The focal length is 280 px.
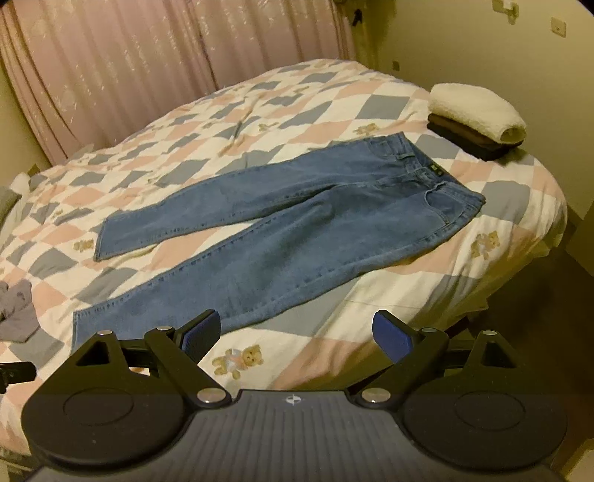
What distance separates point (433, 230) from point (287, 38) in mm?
1925

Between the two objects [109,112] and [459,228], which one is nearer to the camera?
[459,228]

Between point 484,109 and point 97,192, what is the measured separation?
53.50 inches

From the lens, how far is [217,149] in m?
0.859

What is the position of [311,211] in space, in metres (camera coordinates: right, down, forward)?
(0.026, -0.083, 0.544)

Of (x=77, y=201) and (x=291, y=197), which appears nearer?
(x=291, y=197)

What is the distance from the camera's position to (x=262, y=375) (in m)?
0.391

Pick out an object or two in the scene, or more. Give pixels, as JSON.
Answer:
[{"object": "crumpled grey garment", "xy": [15, 312]}]

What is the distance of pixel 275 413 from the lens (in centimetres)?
5.2

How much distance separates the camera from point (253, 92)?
1161mm

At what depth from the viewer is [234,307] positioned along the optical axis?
0.446 meters

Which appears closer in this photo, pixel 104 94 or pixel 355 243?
pixel 355 243

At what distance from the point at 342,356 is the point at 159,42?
208.0cm

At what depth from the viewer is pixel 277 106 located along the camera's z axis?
1017mm

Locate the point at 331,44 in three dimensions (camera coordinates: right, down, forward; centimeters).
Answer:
(26.0, -163.2, 169.0)

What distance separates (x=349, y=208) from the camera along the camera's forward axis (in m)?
0.548

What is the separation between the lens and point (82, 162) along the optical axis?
1.064 metres

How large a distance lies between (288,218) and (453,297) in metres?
0.357
